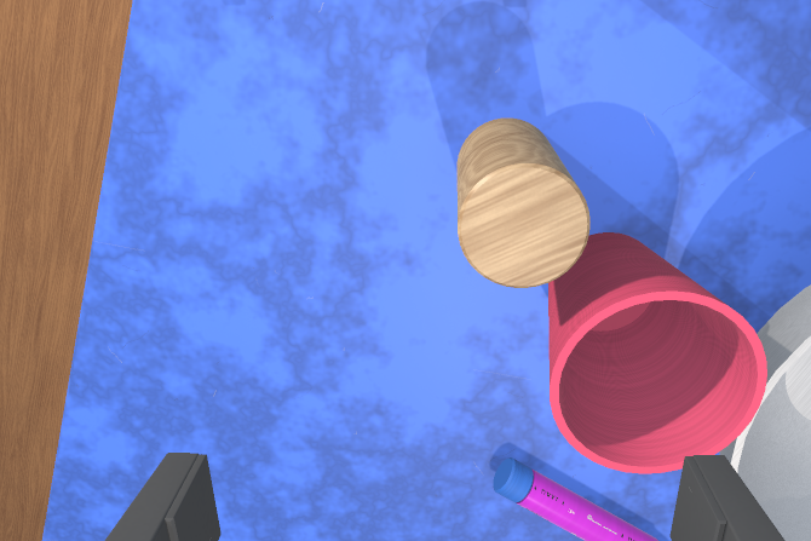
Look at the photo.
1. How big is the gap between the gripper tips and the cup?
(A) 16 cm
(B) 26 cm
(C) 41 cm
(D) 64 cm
(A) 16 cm
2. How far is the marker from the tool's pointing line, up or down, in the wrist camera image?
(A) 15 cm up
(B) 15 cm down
(B) 15 cm down
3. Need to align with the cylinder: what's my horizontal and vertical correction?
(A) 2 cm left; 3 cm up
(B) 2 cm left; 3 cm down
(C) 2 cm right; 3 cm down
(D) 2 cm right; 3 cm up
(D) 2 cm right; 3 cm up
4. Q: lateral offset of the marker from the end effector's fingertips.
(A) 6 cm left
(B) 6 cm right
(B) 6 cm right
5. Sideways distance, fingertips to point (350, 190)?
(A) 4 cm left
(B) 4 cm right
(A) 4 cm left
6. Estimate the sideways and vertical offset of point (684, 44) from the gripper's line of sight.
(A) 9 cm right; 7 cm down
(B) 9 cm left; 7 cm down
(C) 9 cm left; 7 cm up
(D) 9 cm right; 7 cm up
(D) 9 cm right; 7 cm up
